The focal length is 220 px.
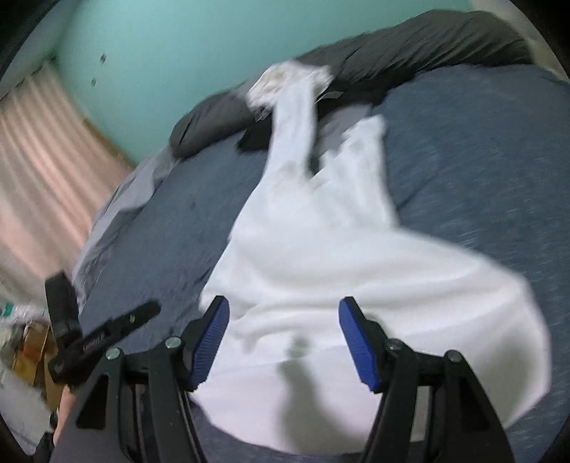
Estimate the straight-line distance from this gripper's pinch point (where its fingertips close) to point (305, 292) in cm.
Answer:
6.8

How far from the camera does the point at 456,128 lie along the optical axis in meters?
0.228

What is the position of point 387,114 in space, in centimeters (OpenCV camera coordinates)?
(20.7, -26.0, 35.0)

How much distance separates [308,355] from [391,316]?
0.071 m

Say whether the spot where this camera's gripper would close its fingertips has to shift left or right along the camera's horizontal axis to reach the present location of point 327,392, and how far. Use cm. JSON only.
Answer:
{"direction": "right", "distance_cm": 3.0}

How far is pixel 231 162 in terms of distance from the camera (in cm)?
59.6

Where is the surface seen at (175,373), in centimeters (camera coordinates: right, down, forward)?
(-3.6, 4.3, 5.7)

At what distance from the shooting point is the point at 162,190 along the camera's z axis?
925mm

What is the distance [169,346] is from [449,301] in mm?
171

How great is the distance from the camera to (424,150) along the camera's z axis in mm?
239

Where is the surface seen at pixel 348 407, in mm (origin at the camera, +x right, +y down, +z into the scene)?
(45, 114, 117)

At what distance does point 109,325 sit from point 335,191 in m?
0.287

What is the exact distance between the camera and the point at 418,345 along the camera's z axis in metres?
0.118

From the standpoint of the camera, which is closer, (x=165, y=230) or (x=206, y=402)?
(x=206, y=402)

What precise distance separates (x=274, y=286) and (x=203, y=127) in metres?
0.913

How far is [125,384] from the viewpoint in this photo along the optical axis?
50 mm

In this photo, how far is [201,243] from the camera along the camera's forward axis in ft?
1.266

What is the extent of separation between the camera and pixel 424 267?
0.144 metres

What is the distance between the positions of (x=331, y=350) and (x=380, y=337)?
87 millimetres

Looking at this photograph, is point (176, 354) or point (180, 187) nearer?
point (176, 354)

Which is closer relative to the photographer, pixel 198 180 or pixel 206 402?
pixel 206 402

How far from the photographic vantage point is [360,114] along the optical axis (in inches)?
15.57

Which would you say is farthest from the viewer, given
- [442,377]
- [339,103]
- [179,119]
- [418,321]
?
[179,119]

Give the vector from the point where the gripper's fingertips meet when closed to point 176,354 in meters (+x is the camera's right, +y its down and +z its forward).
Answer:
(-0.040, 0.003, -0.065)

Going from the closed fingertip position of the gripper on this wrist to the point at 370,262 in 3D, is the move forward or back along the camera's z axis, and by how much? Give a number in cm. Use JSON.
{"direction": "forward", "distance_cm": 4.2}

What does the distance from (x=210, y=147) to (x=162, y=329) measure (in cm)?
87.1

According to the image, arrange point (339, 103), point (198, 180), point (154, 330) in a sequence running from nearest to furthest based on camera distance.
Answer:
point (154, 330), point (339, 103), point (198, 180)
